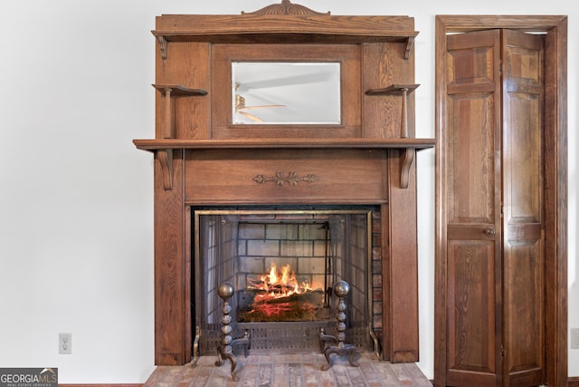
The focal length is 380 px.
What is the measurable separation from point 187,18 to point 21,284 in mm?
1649

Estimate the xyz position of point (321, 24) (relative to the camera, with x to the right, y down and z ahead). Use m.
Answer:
(0.16, -0.82, 1.86)

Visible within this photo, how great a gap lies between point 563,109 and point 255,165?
169 cm

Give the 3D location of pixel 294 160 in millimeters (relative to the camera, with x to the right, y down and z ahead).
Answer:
(25, -163, 1903)

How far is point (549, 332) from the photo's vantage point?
2.09 m

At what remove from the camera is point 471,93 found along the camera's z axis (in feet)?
6.72

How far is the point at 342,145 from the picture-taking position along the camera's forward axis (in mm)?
1755

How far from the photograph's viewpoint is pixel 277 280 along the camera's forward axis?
2.06 m

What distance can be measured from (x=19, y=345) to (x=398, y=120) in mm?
2318

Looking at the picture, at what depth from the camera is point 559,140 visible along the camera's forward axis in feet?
6.77

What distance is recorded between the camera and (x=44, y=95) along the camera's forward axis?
2.05 meters

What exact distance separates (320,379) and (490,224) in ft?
3.90

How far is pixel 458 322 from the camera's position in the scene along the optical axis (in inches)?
80.9

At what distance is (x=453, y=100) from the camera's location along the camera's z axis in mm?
2059

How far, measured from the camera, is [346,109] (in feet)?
6.29

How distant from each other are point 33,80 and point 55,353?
1467 millimetres

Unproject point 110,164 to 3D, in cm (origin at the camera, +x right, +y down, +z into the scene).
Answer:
(-96, -16, 205)

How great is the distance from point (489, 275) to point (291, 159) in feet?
4.03
